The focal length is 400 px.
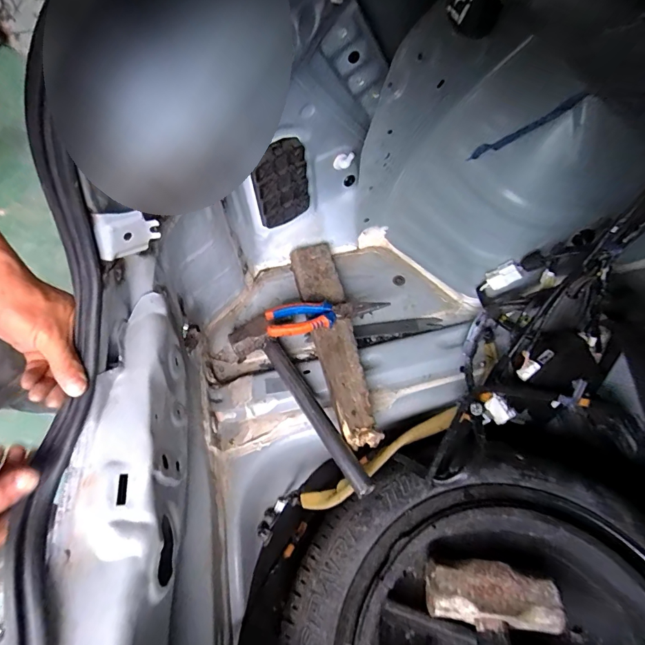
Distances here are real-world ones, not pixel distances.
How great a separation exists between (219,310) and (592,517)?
614 mm

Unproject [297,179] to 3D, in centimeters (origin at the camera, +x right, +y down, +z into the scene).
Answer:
(-4.2, -24.0, 67.3)

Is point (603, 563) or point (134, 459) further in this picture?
point (603, 563)

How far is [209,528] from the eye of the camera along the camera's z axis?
53.6 centimetres

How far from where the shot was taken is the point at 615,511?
52.6 cm

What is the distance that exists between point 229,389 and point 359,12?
55.9 centimetres

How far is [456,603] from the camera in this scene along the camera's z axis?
50.8 cm

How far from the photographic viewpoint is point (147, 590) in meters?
0.362

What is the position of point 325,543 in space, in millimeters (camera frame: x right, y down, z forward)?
(4, 286, 529)

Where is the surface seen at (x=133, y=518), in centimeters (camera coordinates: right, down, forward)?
(-17.3, 17.9, 37.0)

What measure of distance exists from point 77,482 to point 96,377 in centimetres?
9.8

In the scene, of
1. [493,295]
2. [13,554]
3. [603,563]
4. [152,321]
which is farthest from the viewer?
[493,295]

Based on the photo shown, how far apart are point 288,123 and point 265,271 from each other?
271 mm

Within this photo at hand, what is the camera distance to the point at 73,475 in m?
0.377

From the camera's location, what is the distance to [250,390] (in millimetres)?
629

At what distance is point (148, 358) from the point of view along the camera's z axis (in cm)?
44.3

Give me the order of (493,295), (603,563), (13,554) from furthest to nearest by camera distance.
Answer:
(493,295) → (603,563) → (13,554)

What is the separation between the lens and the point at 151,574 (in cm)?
36.8

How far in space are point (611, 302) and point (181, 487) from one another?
62.2 centimetres

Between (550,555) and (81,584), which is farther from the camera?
(550,555)

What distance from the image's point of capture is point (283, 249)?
78.7 centimetres

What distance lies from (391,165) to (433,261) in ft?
0.592

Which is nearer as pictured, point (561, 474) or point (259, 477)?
point (561, 474)
